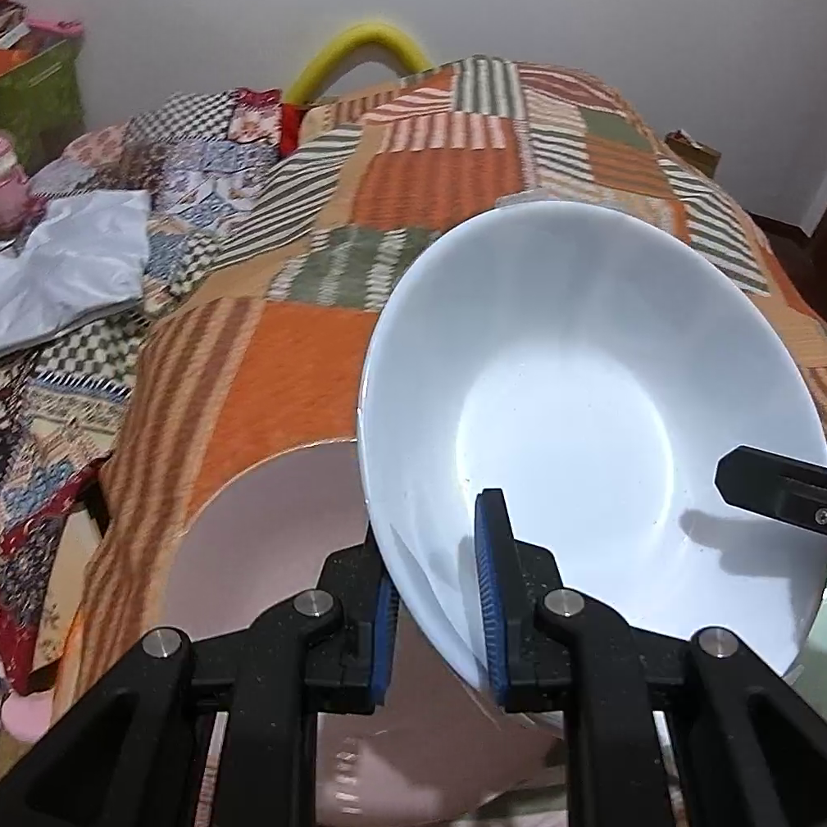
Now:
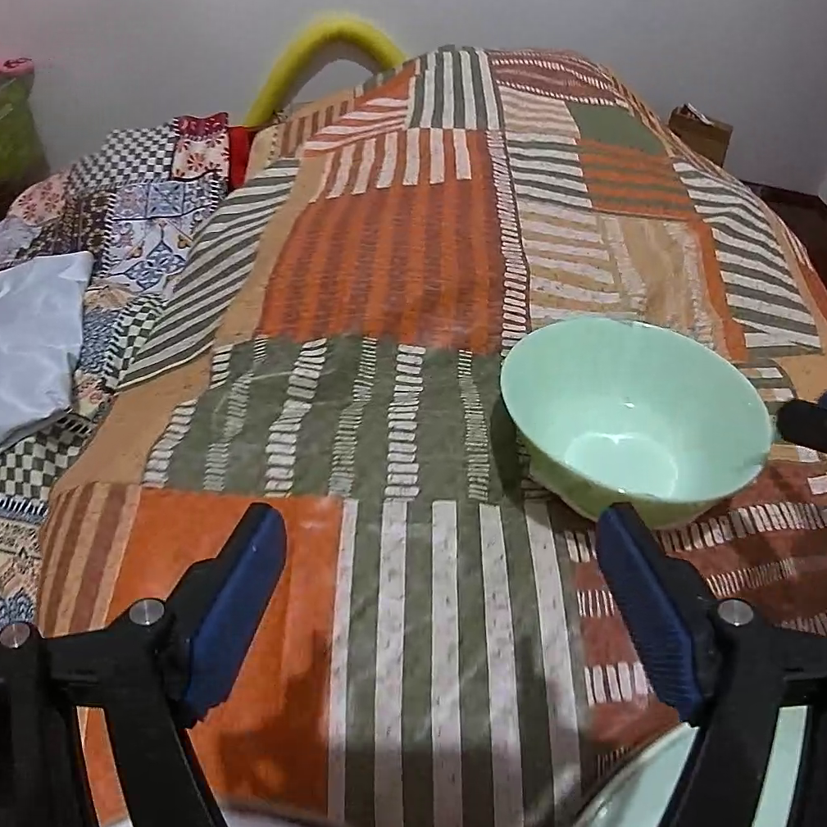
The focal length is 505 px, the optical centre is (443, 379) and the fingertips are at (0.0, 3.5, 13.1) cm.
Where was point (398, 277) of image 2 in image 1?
[454, 200]
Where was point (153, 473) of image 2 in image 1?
[276, 290]
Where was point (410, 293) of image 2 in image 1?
[464, 210]
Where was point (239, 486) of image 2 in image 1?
[347, 302]
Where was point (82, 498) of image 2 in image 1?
[206, 310]
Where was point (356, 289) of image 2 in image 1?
[424, 204]
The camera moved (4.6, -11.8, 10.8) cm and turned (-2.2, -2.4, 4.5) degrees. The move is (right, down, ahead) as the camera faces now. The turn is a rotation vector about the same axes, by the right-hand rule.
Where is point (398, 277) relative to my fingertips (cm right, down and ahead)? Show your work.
In image 1: (454, 200)
Lens distortion: too large to triangulate
Estimated depth ≈ 34.3 cm
Right of the camera ≈ -3.1 cm
Down from the camera ≈ -7.1 cm
From the fingertips = (right, down, depth) - fingertips = (-3.1, -7.1, 34.3) - (0.0, 3.5, 13.1) = (-3.1, -10.6, 21.2) cm
Between the fingers? no
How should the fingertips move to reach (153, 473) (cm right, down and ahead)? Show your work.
In image 1: (276, 290)
Lens distortion: too large to triangulate
Estimated depth ≈ 23.9 cm
Right of the camera ≈ -15.8 cm
Down from the camera ≈ 5.1 cm
From the fingertips = (right, down, depth) - fingertips = (-15.8, 5.1, 23.9) - (0.0, 3.5, 13.1) = (-15.8, 1.6, 10.8) cm
Between the fingers? no
